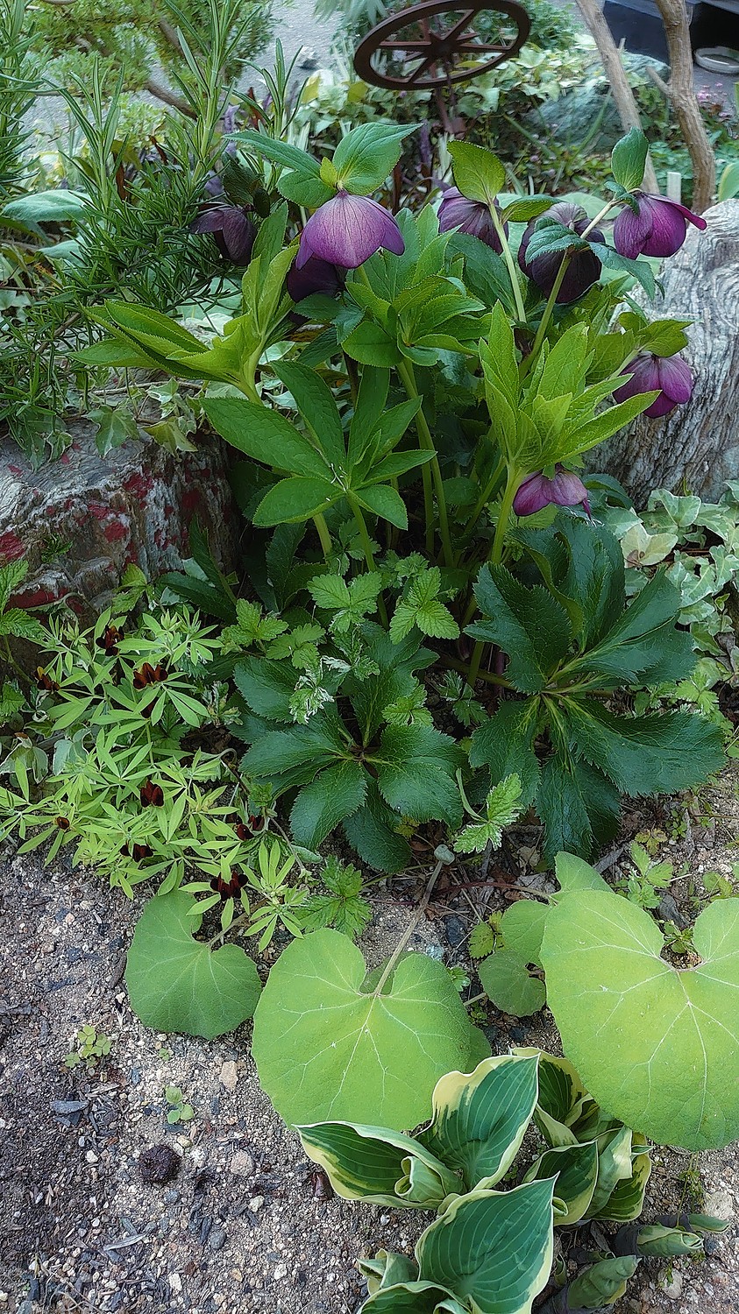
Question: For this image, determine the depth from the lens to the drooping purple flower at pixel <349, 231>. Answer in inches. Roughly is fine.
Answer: 23 inches

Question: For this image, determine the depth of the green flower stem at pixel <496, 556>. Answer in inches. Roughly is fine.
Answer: 29 inches

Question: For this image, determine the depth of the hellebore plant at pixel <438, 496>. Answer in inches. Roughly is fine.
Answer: 30 inches

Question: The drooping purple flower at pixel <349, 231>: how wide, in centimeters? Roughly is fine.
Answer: 5 centimeters

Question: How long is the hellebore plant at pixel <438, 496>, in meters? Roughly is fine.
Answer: 0.47 meters

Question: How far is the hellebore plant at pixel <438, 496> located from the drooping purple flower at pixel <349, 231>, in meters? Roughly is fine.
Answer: 0.21 meters

